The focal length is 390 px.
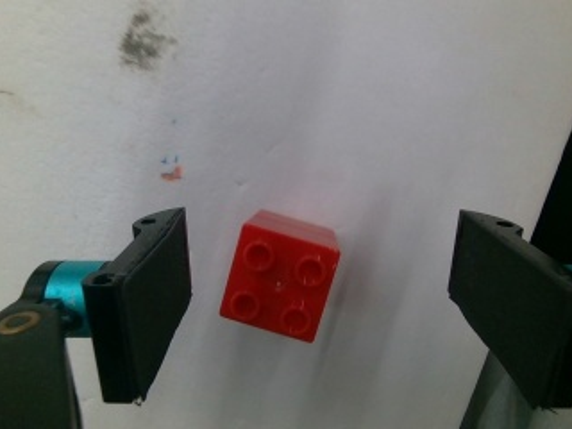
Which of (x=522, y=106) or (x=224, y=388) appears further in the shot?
(x=224, y=388)

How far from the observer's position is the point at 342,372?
0.518ft

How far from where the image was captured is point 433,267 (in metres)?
0.151

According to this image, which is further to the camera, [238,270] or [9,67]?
[9,67]

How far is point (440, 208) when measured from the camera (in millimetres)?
148

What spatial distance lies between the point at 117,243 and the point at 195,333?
4.9 centimetres

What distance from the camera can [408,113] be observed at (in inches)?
5.71

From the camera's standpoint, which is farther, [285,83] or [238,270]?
[285,83]

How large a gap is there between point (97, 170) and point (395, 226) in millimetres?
122

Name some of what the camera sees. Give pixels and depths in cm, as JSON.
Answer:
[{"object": "small red brick", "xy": [281, 274], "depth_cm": 11.8}, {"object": "white table", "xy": [351, 108], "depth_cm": 14.6}]

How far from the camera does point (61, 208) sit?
0.160 metres

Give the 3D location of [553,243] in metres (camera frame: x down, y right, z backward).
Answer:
(0.012, 0.105, -0.152)

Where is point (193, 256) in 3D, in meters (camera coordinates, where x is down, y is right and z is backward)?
(0.017, -0.038, -0.158)

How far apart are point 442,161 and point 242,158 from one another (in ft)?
0.250

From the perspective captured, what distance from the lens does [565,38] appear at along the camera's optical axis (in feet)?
0.453

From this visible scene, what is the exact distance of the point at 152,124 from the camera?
0.153 meters

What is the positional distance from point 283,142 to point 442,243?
0.073m

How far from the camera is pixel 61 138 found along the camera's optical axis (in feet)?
0.516
